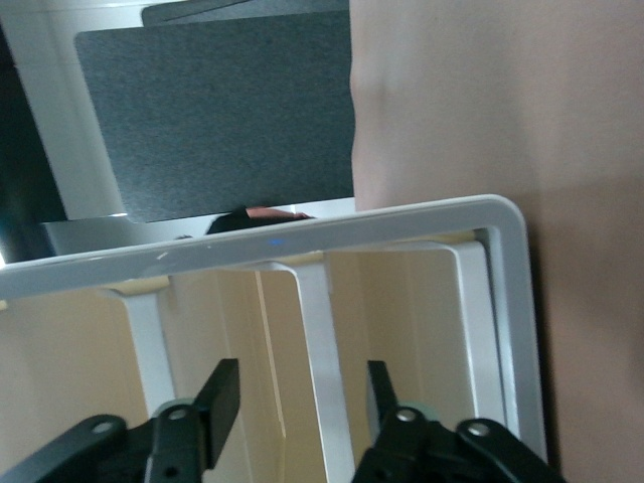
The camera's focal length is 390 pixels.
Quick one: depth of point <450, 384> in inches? 7.7 inches
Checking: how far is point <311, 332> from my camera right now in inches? 6.1 inches
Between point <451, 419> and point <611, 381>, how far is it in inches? 3.8 inches
